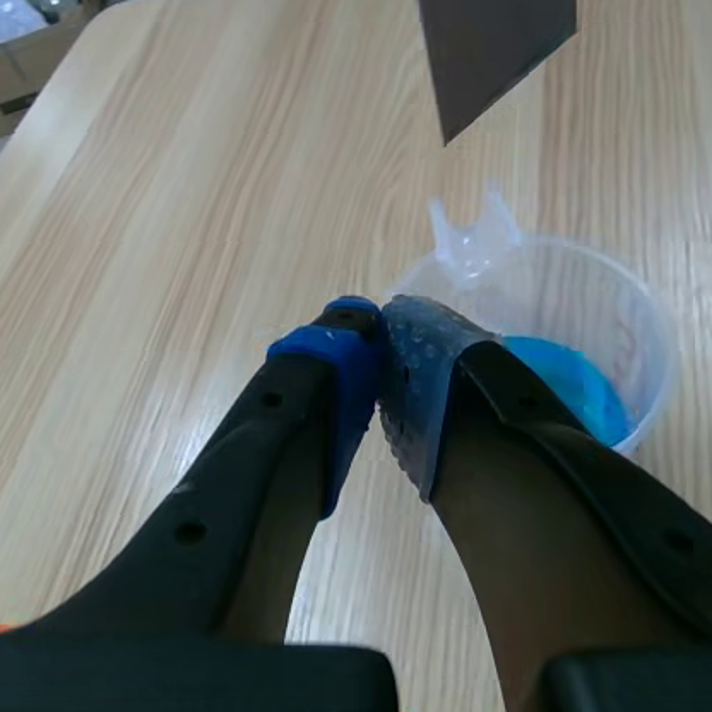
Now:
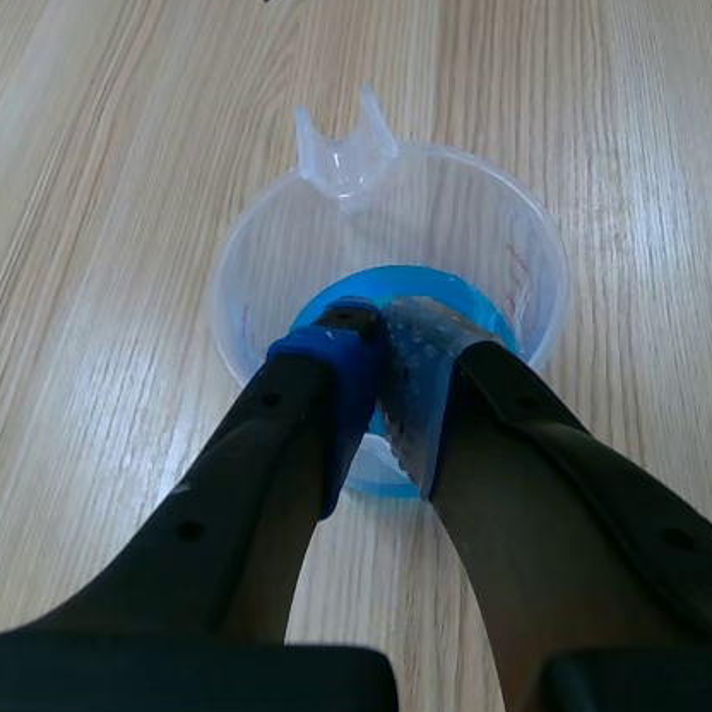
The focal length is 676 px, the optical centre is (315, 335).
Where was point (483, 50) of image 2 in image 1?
[584, 145]
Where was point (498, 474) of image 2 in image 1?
on the gripper
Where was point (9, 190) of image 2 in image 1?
[158, 261]
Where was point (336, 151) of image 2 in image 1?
[466, 237]
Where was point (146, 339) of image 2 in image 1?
hidden
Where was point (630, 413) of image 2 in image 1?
out of view
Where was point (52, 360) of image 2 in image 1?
[197, 408]
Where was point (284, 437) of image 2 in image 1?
on the gripper
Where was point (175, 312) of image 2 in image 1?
hidden
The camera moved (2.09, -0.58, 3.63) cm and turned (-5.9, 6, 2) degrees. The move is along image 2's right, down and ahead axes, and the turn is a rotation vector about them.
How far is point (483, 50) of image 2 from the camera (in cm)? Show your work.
Same point in image 1: (584, 145)
Lens distortion: small
Without the rotation = (584, 145) rotated by (5.9, -6, -2) degrees = (505, 67)
Disparity in x = 505 - 483 = 22 px
Pixels from centre = 505 - 315 = 190 px
Depth = (focal length * move right - pixels from centre * move ahead) / disparity = (676 * 2.09 - 190 * 3.63) / 22 = (1412.84 - 689.7) / 22 = 723.14 / 22 = 32.9 cm
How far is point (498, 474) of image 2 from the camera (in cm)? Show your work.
Same point in image 1: it moves with the camera, so can't triangulate
Depth by eye ≈ 8.8 cm
